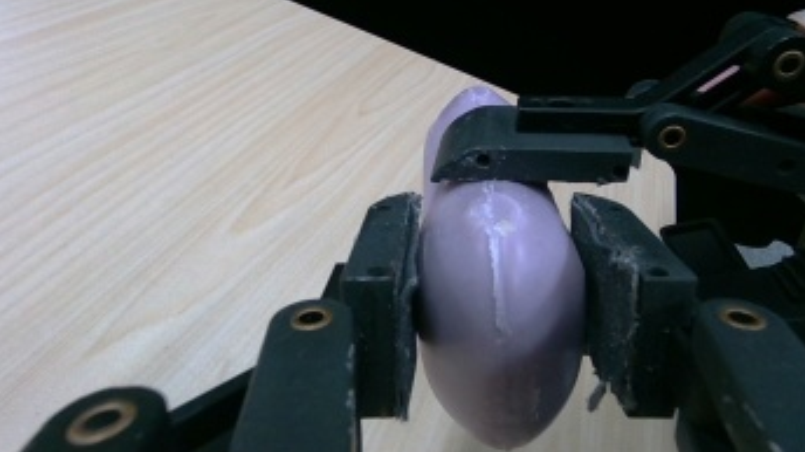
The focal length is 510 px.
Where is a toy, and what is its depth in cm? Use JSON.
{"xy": [497, 329], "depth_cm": 7.7}
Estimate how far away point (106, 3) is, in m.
0.421
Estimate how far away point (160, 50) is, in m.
0.390
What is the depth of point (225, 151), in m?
0.325
